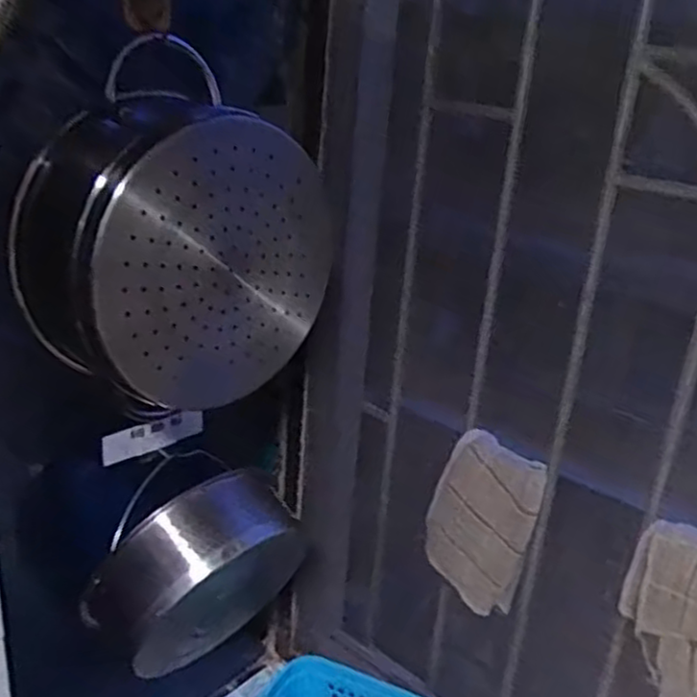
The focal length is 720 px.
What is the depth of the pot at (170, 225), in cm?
57.8
